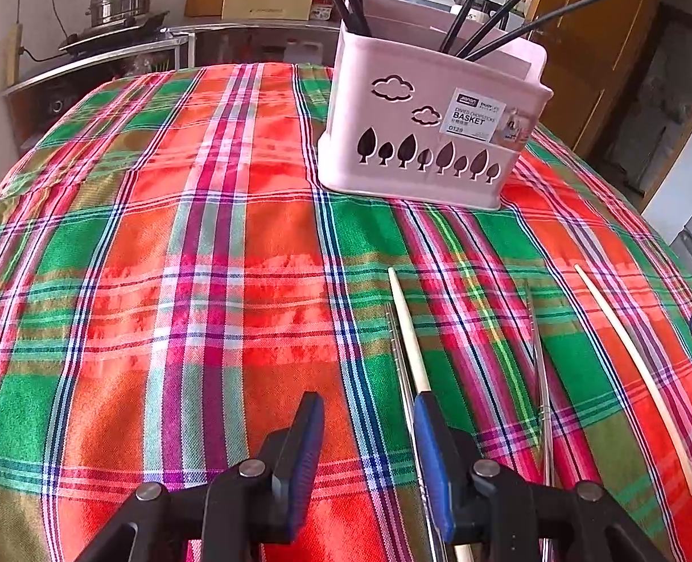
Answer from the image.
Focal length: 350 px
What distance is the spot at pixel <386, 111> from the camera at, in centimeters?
20.2 centimeters.
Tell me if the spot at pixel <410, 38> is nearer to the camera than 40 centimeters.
Yes.
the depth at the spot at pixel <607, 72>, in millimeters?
1120 millimeters.
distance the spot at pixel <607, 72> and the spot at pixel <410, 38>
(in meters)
1.759 meters.
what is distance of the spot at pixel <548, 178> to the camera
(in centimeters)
33.9 centimeters.
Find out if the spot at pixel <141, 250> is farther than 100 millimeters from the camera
Yes.
